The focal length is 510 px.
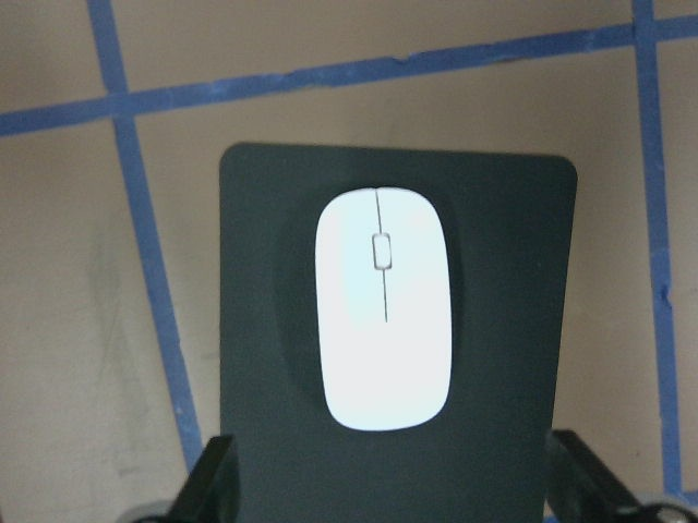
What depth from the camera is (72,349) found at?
23.6 cm

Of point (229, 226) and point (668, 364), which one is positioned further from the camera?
point (668, 364)

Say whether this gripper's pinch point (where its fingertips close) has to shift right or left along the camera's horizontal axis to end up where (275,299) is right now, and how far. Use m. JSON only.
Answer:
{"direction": "left", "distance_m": 0.047}

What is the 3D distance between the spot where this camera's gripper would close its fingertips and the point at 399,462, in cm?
10.2

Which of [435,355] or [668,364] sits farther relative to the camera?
[668,364]

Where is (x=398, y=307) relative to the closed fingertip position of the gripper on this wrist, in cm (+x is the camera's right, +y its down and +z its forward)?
(0.9, -3.7, 6.5)

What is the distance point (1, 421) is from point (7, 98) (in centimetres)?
14.9

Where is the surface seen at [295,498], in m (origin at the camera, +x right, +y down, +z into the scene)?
(-0.028, 0.118, 0.252)

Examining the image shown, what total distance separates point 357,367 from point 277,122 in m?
0.12

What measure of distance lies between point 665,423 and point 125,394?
271mm

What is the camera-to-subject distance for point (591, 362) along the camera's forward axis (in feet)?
0.83

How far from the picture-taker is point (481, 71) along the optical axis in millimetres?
229

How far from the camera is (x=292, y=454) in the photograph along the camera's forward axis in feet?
0.82

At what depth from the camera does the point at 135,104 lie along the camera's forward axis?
22.2 centimetres

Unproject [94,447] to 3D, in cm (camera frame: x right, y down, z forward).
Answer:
(-12.4, 9.0, 24.3)

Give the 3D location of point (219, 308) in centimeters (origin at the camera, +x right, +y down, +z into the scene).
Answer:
(-6.1, 2.2, 23.7)

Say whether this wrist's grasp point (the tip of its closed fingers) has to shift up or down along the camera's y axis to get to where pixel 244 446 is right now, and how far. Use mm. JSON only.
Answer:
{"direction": "down", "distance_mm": 32}

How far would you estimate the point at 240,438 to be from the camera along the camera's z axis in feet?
0.81

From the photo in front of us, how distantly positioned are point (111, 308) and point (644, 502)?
0.938ft

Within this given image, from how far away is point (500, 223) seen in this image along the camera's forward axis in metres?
0.24

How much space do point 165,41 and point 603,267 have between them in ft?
0.74

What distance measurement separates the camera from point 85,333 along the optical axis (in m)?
0.23

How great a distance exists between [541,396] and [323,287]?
4.87 inches

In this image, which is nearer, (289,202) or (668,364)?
(289,202)

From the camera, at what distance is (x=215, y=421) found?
9.65 inches
